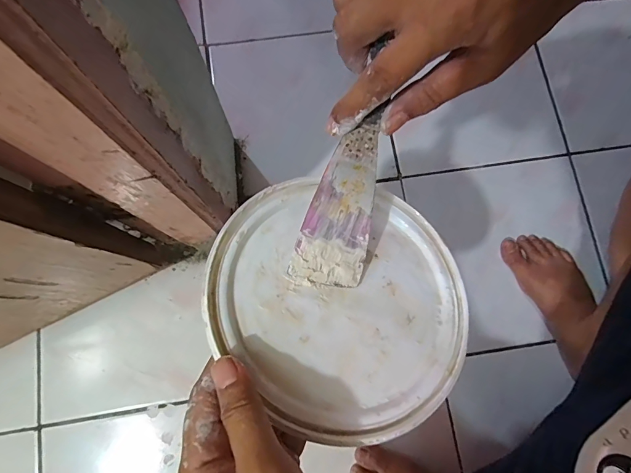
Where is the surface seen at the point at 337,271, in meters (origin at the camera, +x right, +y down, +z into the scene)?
(0.015, 0.024, 0.251)

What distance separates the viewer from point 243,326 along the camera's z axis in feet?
0.76

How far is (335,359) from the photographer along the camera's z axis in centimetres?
23.6

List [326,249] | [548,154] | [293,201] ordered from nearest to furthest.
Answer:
[326,249] < [293,201] < [548,154]

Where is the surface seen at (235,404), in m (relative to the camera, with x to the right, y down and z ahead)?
(-0.041, 0.086, 0.189)

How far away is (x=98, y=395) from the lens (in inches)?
21.92

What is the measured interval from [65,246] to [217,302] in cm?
18.7

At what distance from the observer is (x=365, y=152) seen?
23.4 cm

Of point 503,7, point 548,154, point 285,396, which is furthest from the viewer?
point 548,154

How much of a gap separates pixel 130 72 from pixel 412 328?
247mm

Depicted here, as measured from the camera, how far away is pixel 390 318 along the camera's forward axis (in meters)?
0.26

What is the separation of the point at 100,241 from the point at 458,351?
0.34 meters

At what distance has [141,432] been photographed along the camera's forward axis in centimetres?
54.8

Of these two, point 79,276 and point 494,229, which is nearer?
point 79,276

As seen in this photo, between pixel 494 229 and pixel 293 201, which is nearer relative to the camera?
pixel 293 201

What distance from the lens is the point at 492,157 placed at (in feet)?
2.15

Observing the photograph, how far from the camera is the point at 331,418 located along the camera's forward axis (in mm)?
218

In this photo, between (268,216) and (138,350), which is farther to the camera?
(138,350)

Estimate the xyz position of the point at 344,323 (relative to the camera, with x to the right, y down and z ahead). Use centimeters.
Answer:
(1.9, 5.7, 24.7)

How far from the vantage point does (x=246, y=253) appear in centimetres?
25.3

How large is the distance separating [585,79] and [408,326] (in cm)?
70.8

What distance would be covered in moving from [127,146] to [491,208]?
22.94 inches

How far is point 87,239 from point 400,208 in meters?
0.29
